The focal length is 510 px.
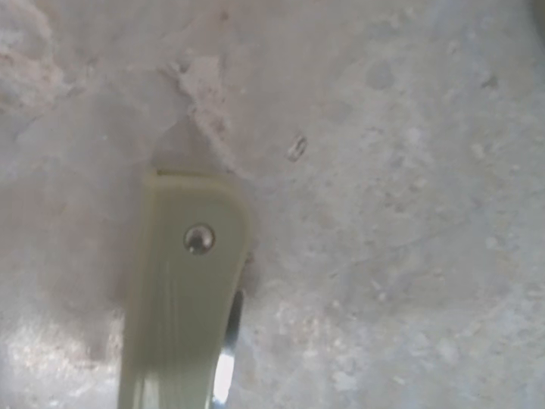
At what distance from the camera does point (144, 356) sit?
0.101m

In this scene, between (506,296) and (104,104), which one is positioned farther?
(506,296)

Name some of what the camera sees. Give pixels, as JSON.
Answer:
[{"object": "grey-green knife", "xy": [177, 298]}]

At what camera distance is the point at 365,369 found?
0.124 m

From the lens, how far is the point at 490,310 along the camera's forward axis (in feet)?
0.410

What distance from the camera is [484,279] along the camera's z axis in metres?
0.122

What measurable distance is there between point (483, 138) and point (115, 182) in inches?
2.89

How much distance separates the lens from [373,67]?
0.325 feet

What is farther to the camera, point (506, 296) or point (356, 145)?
point (506, 296)

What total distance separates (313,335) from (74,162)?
0.062 m

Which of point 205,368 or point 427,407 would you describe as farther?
point 427,407

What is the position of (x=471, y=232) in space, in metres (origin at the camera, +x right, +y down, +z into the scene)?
(0.040, 0.005, 0.117)

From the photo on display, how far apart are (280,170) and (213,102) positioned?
0.061ft

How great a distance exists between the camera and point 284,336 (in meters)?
0.117

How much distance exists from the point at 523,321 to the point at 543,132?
0.133ft

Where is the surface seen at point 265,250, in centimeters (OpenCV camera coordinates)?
(-0.3, 0.8, 10.9)

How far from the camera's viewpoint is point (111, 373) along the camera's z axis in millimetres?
112

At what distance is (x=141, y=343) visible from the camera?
0.101 metres
